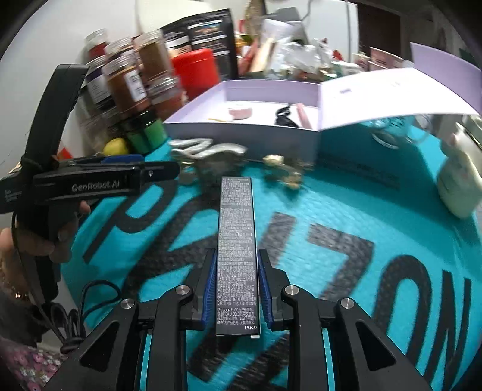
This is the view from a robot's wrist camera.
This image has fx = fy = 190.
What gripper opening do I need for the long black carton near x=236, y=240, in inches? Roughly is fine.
around 1 in
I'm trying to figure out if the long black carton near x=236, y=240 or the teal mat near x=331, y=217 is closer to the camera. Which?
the long black carton
